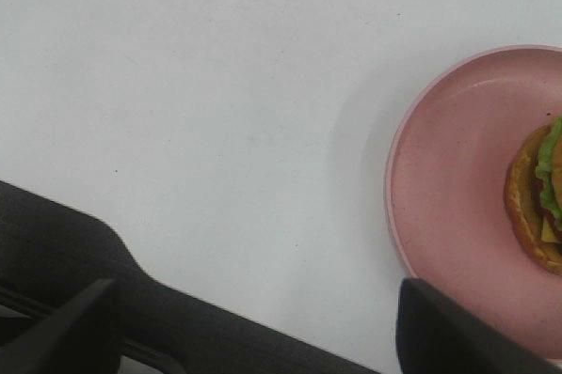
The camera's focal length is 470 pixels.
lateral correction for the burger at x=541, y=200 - Right
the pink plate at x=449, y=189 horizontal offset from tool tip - Right 131 mm
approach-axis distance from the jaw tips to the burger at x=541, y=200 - 143 mm
